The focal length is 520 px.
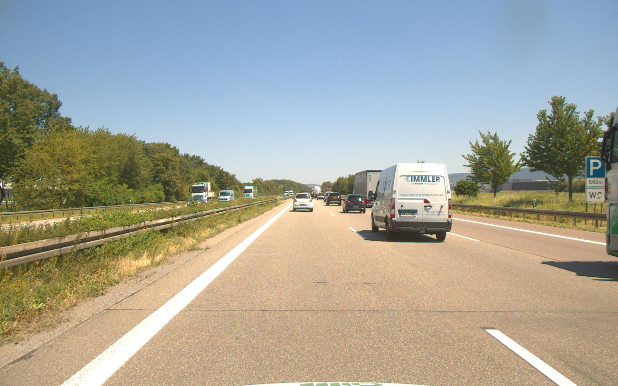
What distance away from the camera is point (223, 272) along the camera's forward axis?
981cm

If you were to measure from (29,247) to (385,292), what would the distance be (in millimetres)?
5425

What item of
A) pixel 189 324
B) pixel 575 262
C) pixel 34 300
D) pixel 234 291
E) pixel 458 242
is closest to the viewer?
pixel 189 324

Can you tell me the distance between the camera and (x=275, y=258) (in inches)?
472

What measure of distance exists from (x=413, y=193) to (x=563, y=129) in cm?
2628

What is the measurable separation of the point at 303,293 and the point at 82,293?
329 cm

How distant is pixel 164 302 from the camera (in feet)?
23.1

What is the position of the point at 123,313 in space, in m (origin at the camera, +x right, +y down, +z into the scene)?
(-2.35, 1.46, 6.41)

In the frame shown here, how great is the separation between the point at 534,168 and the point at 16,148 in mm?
56212

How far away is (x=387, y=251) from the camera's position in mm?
13366

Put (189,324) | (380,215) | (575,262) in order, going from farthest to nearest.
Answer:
(380,215), (575,262), (189,324)

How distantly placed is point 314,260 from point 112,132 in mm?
72160

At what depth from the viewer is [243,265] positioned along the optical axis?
34.9ft

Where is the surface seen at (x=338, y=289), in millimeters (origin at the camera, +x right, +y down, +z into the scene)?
(373, 1473, 8008)

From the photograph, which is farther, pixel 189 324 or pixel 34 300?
pixel 34 300

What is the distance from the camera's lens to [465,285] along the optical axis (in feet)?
28.2

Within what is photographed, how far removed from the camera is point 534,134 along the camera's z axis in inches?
1551

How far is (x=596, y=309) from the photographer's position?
270 inches

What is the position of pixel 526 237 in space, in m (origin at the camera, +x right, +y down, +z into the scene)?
(7.51, 1.59, 18.36)

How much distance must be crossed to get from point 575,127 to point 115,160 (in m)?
62.7

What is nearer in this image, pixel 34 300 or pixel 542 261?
pixel 34 300

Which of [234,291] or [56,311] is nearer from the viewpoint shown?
[56,311]

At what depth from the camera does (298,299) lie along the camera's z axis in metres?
7.35
